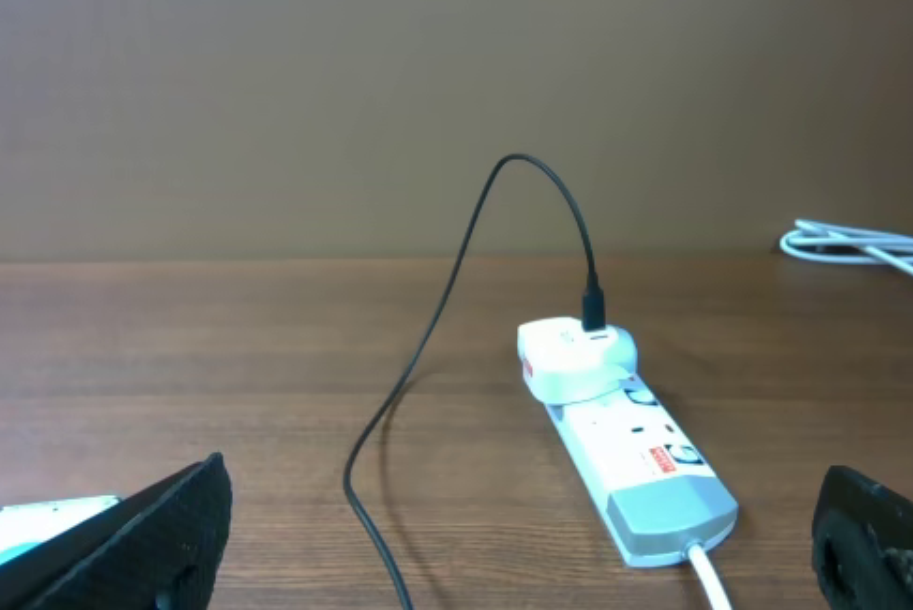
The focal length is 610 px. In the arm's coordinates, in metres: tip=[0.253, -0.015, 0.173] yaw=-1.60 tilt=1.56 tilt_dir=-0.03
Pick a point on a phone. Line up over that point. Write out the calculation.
Phone: at (23, 524)
Going straight down, the gripper lands: below the picture
Offset right in the picture ≈ -0.257 m
Offset up in the picture ≈ 0.154 m
Picture right, in the arm's axes = (cos(yaw), sin(yaw)) = (cos(-1.60), sin(-1.60)) = (-0.029, -1.000)
Picture up, in the arm's axes = (-sin(yaw), cos(yaw)) = (1.000, -0.029)
Move = offset right × picture right + offset up × picture up = -0.257 × (-0.029, -1.000) + 0.154 × (1.000, -0.029) = (0.161, 0.253) m
Target = tip + move = (0.253, -0.015) + (0.161, 0.253) = (0.414, 0.238) m
Length of the move = √(0.161² + 0.253²) = 0.300 m
Lined up already (within 0.02 m)? 0.300 ≥ 0.02, so no
